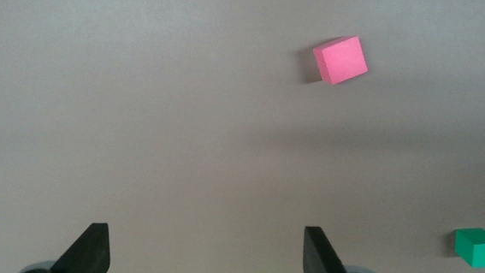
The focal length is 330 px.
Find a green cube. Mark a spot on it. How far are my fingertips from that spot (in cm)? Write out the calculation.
Where the fingertips would meet: pixel (206, 244), depth ≈ 16.4 cm
Green cube: pixel (476, 247), depth ≈ 60.0 cm
Forward = object depth − fingertip depth = 60.0 − 16.4 = 43.6 cm
Right of the fingertips ≈ 46.5 cm
Down from the fingertips ≈ 17.2 cm
Straight-line distance = √(forward² + right² + down²) = √(43.6² + 46.5² + 17.2²) = 66.0 cm
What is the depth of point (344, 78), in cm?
52.8
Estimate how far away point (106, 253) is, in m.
0.15
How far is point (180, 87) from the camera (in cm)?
59.6
